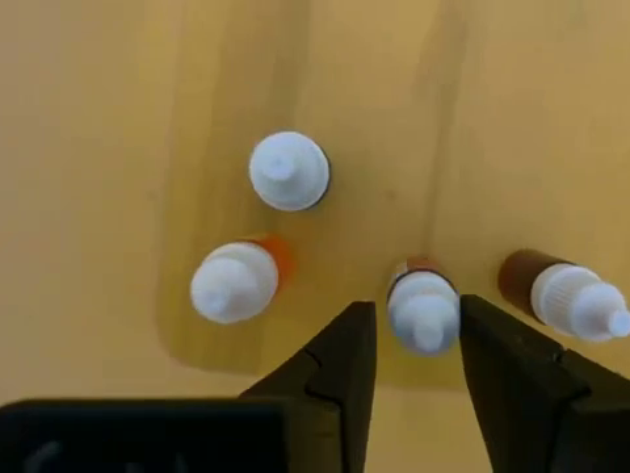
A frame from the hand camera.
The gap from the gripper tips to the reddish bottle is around 1.3 centimeters.
